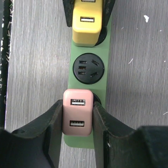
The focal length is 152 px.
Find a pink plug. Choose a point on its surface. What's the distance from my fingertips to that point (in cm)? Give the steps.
Where the fingertips would meet: at (77, 104), depth ≈ 14.9 cm
Pink plug: at (77, 110), depth ≈ 12.5 cm
Ahead = object depth − fingertip depth = 12.5 − 14.9 = -2.4 cm
Right of the fingertips ≈ 0.1 cm
Down from the fingertips ≈ 0.2 cm
Distance = √(ahead² + right² + down²) = √((-2.4)² + 0.1² + 0.2²) = 2.4 cm
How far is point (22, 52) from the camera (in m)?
0.217
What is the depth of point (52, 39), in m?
0.216
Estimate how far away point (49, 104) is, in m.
0.223
